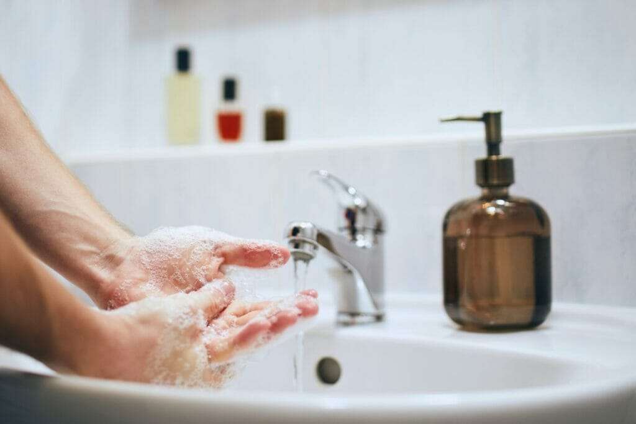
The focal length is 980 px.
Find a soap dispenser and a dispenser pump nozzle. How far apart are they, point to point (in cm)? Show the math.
Soap dispenser: at (497, 247), depth ≈ 78.3 cm
Dispenser pump nozzle: at (494, 160), depth ≈ 79.1 cm
Offset in the image plane ≈ 7.0 cm
Depth offset = 79.1 − 78.3 = 0.8 cm
Straight-line distance = √(offset in the image plane² + depth offset²) = √(7.0² + 0.8²) = 7.0 cm
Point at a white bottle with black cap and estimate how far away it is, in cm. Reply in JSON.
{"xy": [184, 102], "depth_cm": 106.3}
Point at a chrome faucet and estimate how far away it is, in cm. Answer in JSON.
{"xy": [348, 252], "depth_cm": 83.2}
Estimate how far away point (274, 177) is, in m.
0.982
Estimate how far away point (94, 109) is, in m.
1.101
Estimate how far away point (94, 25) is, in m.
1.098
